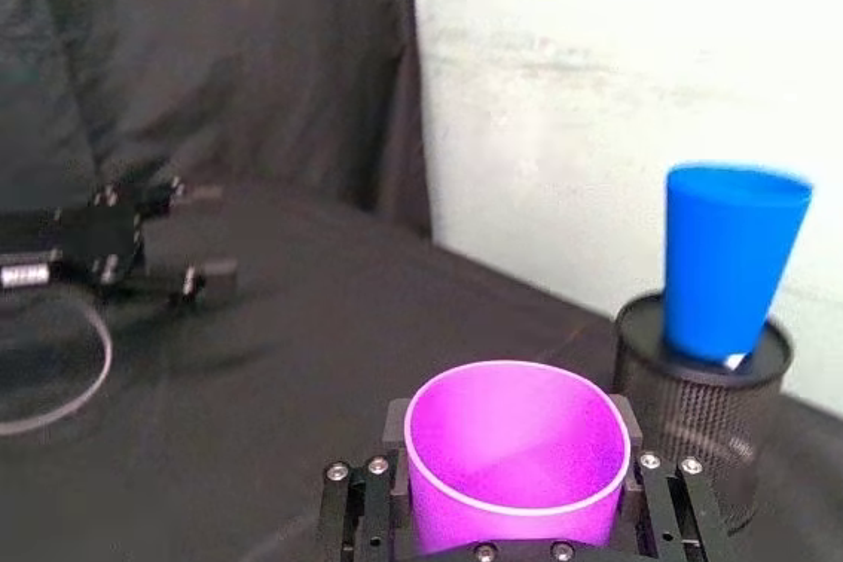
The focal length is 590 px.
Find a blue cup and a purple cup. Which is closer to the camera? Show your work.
Blue cup: pixel (732, 216), depth ≈ 24.4 cm
Purple cup: pixel (518, 445), depth ≈ 16.5 cm
Depths: 16.5 < 24.4
Closer to the camera: purple cup
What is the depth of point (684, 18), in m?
0.659
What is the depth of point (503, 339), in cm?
46.6
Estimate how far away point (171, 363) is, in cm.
42.9
